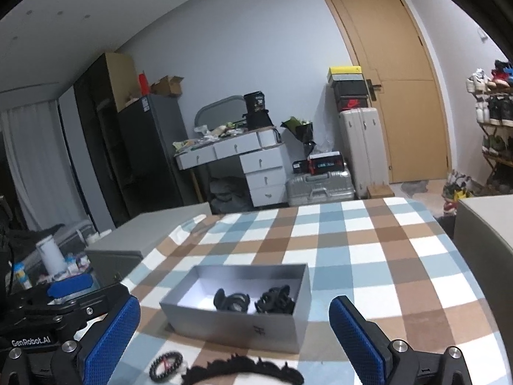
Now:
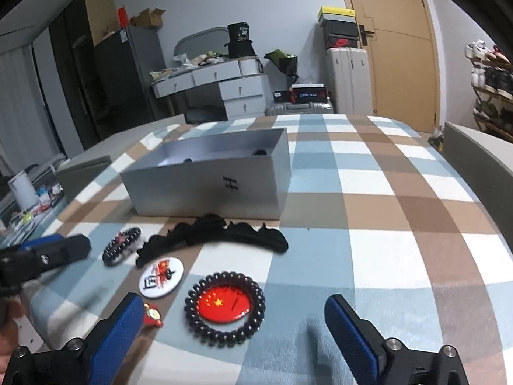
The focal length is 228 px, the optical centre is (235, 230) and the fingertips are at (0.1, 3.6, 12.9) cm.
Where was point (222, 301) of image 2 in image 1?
out of view
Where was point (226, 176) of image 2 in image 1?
[256, 325]
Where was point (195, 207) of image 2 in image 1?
[229, 337]
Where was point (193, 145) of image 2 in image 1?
[223, 272]
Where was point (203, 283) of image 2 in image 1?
out of view
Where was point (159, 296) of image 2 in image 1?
out of view
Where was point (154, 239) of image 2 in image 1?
[197, 369]
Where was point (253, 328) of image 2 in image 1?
out of view
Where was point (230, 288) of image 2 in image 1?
out of view
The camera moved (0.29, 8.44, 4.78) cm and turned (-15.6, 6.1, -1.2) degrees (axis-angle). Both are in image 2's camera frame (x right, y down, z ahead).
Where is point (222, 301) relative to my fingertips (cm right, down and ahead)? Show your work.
Match in image 1: out of view, so can't triangulate
Depth by eye ≈ 14.6 cm
Right of the camera ≈ -0.9 cm
Down from the camera ≈ 4.7 cm
From the fingertips = (right, down, depth) - fingertips = (-0.9, 4.7, 14.6) - (0.1, 3.6, 12.9) = (-1.0, 1.1, 1.7) cm
Between the fingers? maybe
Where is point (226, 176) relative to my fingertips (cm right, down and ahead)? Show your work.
Match in image 1: (256, 325)
Lens distortion: too large to triangulate
Depth by eye ≈ 19.9 cm
Right of the camera ≈ -0.8 cm
Down from the camera ≈ -4.9 cm
From the fingertips = (right, down, depth) - fingertips = (-0.8, -4.9, 19.9) - (0.1, 3.6, 12.9) = (-0.9, -8.5, 7.0) cm
Between the fingers? no
